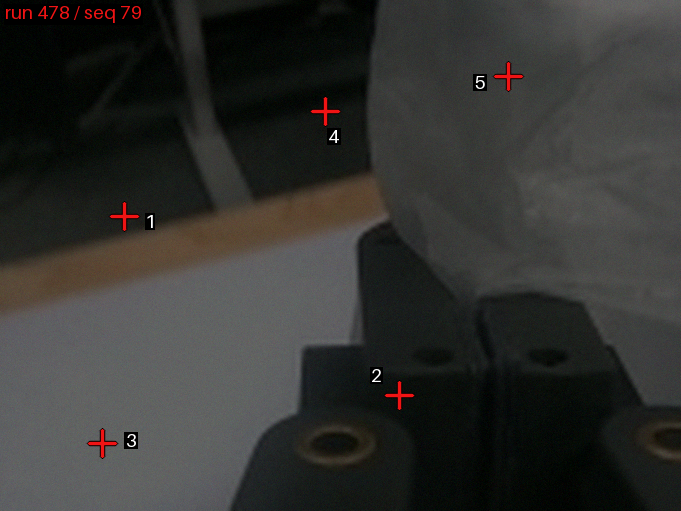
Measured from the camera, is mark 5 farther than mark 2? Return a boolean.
True
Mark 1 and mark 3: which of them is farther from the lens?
Mark 1.
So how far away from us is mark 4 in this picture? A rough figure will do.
Approximately 75 inches.
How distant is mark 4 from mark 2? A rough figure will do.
Approximately 73 inches.
